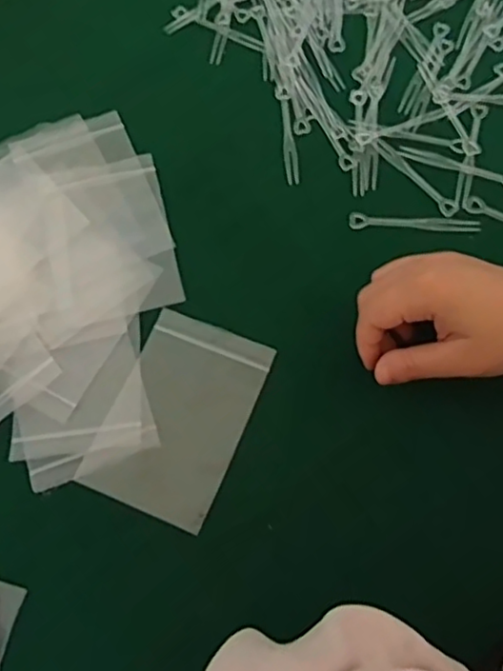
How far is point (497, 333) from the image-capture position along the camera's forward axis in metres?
0.346

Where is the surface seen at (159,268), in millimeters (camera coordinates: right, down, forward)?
(-62, -45, 448)

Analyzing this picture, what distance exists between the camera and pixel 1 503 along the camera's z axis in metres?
0.409

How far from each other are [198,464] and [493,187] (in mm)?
271

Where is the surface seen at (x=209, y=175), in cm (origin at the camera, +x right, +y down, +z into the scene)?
(-3.0, -11.3, 46.8)

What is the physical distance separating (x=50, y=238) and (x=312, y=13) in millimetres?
263

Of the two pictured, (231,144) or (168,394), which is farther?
(231,144)

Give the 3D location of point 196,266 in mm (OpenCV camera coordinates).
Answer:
(-37, -47, 445)

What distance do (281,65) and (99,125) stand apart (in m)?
0.143

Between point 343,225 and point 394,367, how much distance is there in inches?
4.63

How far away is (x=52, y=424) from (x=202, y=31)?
12.59 inches

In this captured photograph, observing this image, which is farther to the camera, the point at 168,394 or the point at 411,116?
the point at 411,116

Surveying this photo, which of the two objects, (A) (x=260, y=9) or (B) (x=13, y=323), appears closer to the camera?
(B) (x=13, y=323)

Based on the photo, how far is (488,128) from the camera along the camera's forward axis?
0.458 metres

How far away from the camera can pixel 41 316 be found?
1.440ft

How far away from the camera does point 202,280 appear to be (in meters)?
0.441

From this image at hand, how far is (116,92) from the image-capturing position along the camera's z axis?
49.8 centimetres

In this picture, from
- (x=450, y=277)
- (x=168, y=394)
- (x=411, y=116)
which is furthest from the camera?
(x=411, y=116)

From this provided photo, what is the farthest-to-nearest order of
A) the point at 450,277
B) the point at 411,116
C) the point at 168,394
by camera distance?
the point at 411,116
the point at 168,394
the point at 450,277

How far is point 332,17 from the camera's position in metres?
0.502

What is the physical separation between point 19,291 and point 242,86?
0.221 m

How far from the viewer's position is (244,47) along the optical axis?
0.505 meters

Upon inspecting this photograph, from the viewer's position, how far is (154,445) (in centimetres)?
40.9
